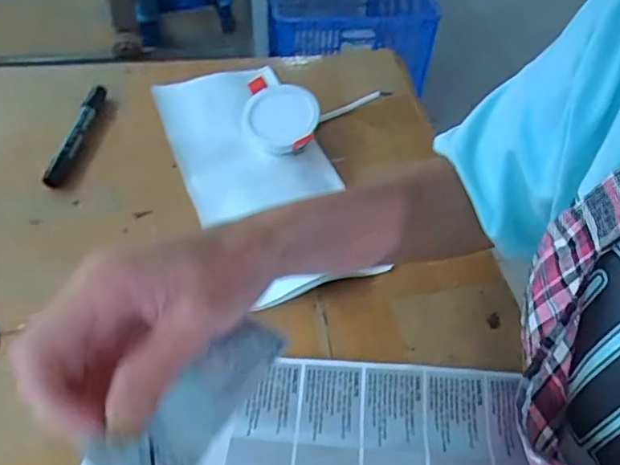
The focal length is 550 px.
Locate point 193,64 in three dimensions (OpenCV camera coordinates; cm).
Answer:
(-12.9, -18.7, 64.5)

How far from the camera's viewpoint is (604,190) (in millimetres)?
234

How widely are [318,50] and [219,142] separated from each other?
4.069 ft

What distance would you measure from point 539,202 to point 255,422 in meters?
0.223

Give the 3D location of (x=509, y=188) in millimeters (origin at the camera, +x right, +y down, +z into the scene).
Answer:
(122, -26, 332)

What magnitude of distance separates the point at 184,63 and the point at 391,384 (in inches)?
17.57

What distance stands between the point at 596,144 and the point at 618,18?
0.182ft

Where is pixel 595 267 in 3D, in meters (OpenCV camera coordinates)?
(0.123, 0.015, 0.230)

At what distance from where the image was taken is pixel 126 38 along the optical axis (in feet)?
6.328

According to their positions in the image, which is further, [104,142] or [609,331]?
[104,142]

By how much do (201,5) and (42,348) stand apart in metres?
2.338

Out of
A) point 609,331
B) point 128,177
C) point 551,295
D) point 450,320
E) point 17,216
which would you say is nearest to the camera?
point 609,331

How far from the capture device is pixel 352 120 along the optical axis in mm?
589

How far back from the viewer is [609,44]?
243 millimetres

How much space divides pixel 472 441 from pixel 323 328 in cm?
13.1

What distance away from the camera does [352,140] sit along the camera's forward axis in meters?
0.569

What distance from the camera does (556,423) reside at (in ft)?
0.808

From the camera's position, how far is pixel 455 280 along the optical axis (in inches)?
17.31

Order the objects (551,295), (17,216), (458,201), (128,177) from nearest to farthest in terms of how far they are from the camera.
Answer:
(551,295)
(458,201)
(17,216)
(128,177)

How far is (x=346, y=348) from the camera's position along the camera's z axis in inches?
15.81

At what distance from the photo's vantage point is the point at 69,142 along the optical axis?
1.721 ft

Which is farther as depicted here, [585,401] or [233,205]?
[233,205]
